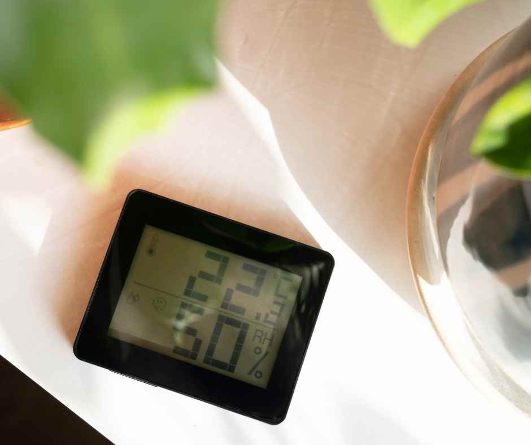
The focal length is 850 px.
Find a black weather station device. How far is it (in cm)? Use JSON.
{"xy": [204, 307], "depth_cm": 26.7}
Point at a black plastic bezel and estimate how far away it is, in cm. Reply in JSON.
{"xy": [182, 370], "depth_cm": 26.5}
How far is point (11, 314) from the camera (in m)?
0.272
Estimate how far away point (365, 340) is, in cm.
26.8
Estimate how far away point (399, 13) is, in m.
0.140
